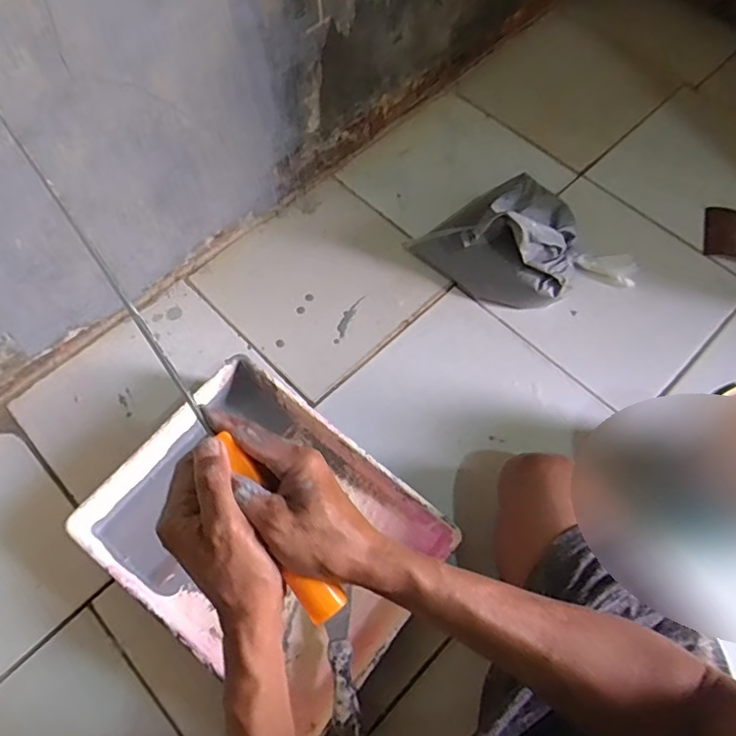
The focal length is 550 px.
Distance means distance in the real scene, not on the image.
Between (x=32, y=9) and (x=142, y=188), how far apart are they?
230 millimetres

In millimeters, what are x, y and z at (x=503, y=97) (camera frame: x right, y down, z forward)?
(287, -574, 1181)

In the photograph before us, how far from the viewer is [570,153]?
1.243 meters

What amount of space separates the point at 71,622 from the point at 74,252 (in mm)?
450

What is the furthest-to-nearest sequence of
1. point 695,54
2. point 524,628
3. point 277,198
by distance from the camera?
point 695,54, point 277,198, point 524,628

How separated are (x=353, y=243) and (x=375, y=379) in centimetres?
26.3

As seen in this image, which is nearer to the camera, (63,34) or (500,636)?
(500,636)

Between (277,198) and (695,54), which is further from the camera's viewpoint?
(695,54)

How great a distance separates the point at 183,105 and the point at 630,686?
724 mm

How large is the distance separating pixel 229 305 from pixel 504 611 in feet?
2.051

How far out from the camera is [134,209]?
2.370 ft

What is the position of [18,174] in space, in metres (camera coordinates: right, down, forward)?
(-0.376, -0.207, 0.590)

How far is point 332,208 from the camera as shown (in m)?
0.924

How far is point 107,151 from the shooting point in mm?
644

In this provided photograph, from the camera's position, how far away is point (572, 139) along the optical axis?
48.58 inches

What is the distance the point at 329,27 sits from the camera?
2.476 feet

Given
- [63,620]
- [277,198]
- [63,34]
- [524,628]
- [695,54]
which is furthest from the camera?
[695,54]

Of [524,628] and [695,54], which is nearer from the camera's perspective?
[524,628]

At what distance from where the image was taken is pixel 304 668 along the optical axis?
0.591 m

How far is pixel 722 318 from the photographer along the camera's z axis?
0.828m

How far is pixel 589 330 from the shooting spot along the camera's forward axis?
0.830 m

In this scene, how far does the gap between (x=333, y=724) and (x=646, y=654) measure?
13.11 inches

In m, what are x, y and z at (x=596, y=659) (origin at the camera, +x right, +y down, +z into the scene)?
(0.138, 0.177, 0.333)
